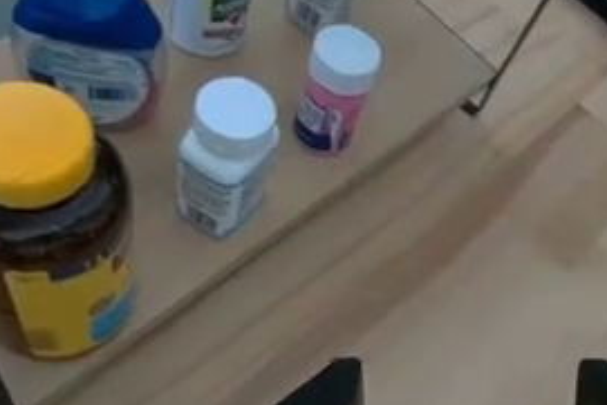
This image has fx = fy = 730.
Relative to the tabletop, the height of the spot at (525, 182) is 0.0 cm.
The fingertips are 31.3 cm off the tabletop.
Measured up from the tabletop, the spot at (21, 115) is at 17.8 cm.
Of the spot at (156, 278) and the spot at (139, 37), the spot at (156, 278) is lower.
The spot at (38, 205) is 16.5 cm above the tabletop.
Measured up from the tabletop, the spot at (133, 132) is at 4.5 cm.
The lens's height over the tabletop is 40.9 cm.
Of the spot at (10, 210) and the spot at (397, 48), the spot at (397, 48) is lower.
